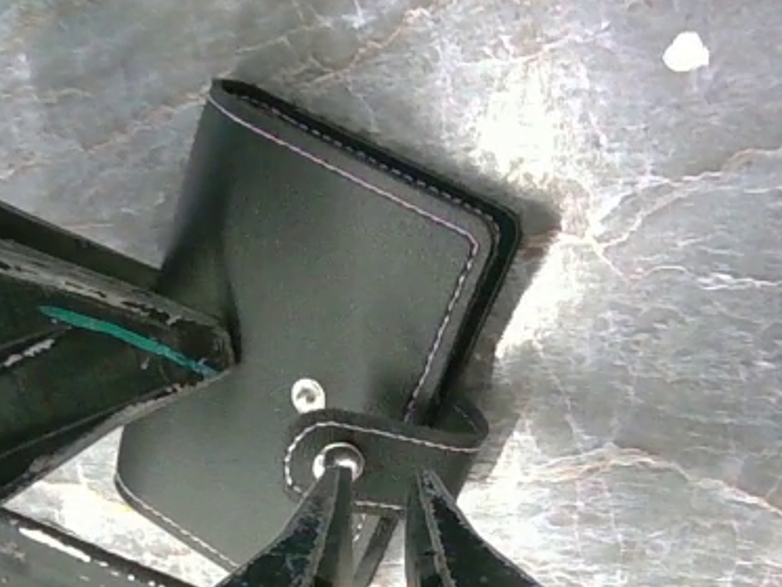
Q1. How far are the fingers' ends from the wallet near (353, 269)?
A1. Approximately 1.8 inches.

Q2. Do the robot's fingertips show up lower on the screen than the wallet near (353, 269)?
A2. Yes.

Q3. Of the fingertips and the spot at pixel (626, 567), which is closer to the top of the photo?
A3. The fingertips.

